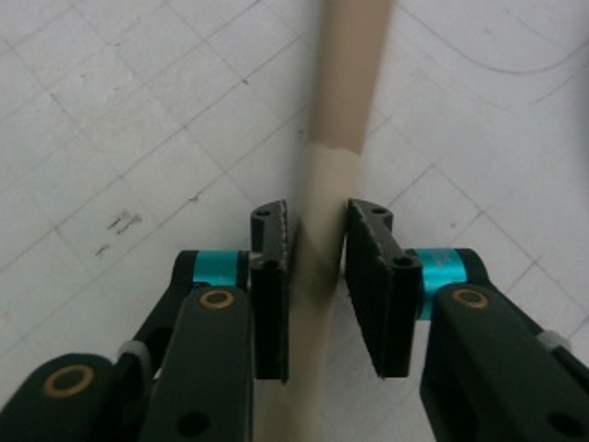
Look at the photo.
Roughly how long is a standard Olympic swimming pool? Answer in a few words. About 50 metres
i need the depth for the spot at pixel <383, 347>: Around 7 cm.
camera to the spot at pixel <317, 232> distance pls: That's 9 cm.
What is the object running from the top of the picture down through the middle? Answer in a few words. A long tan rod
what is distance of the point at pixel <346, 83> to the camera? Estimated at 12 cm.
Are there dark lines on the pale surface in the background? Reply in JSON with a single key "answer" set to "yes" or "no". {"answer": "yes"}
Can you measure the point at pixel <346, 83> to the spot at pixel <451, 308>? ~8 cm
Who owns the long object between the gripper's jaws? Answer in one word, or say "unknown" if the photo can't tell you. Unknown
